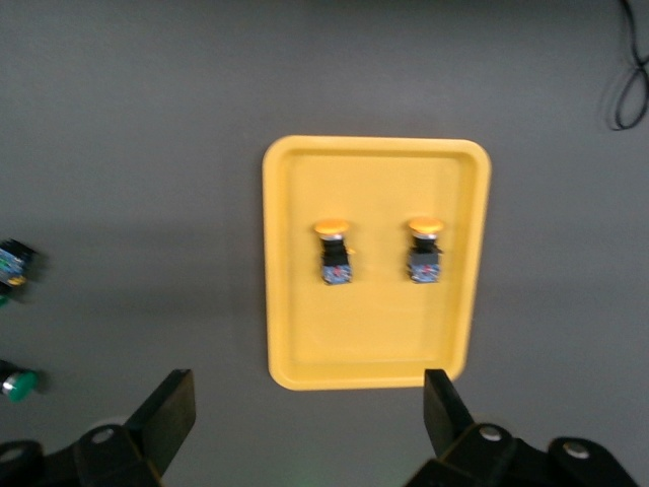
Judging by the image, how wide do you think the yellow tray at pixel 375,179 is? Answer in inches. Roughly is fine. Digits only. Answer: 11
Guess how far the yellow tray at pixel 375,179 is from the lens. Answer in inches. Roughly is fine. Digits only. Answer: 19
